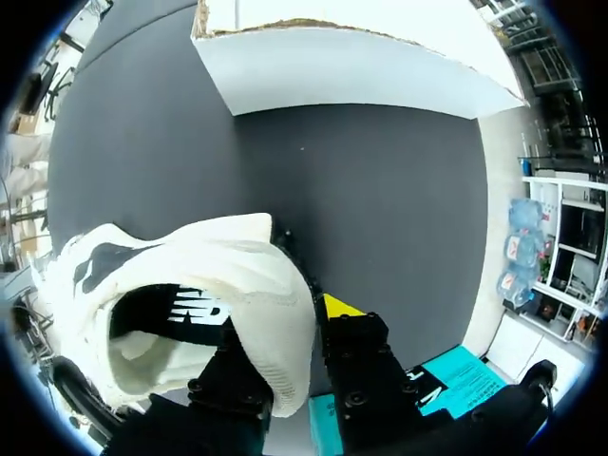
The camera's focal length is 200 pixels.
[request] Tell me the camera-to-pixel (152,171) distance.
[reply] 14.4 centimeters
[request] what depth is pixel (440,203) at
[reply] 18.3 centimeters
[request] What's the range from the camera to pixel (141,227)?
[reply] 14.9 centimeters
